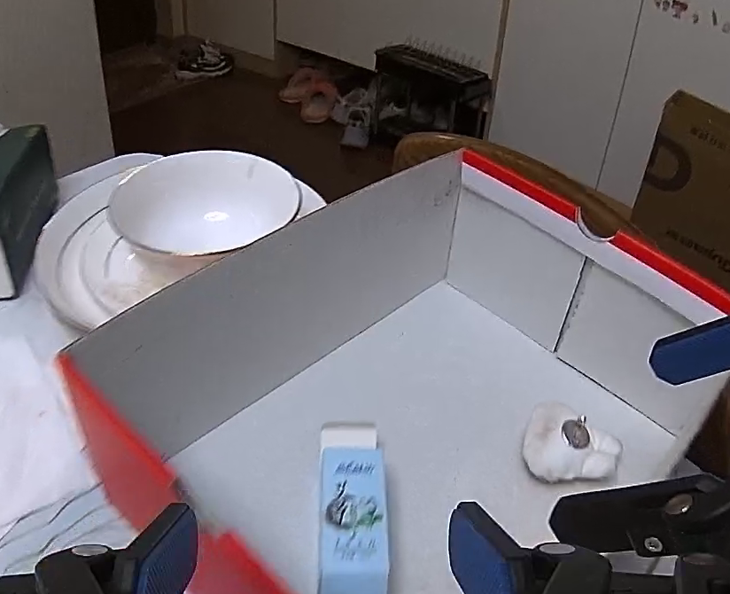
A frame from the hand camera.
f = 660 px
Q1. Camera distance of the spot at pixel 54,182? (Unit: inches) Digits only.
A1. 20.8

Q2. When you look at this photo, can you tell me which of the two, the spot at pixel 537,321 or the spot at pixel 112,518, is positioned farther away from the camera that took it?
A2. spot at pixel 537,321

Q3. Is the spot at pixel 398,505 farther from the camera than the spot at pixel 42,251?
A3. nope

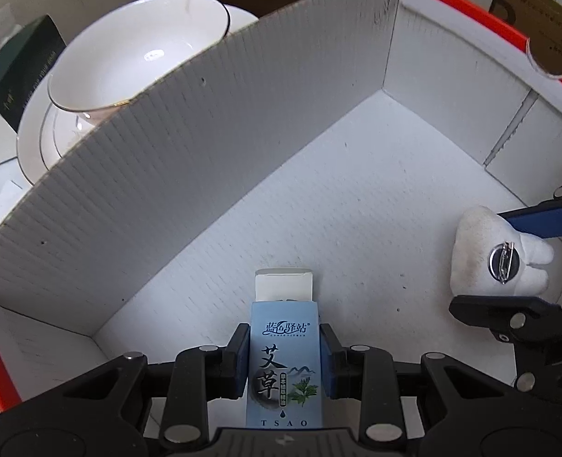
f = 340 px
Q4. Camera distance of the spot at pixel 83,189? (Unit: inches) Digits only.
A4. 4.7

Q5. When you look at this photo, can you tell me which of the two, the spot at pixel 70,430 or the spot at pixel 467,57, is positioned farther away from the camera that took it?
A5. spot at pixel 467,57

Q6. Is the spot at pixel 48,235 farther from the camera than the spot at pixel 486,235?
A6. nope

